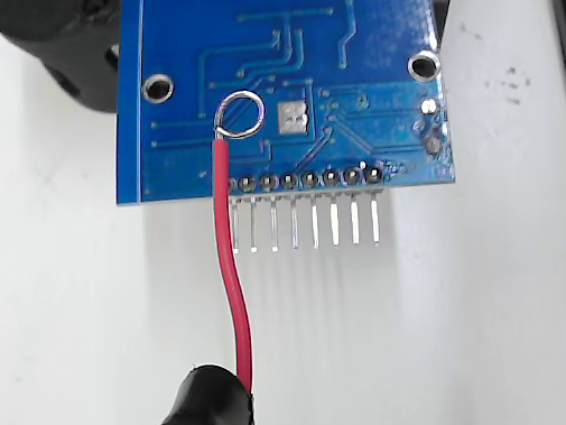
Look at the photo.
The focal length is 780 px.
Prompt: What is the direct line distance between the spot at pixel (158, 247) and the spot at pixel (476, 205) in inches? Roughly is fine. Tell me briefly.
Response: Estimated: 5 inches.

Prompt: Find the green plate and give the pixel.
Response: I don't see a green plate.

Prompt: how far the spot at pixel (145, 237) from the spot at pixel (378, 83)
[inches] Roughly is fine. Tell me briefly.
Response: About 5 inches.

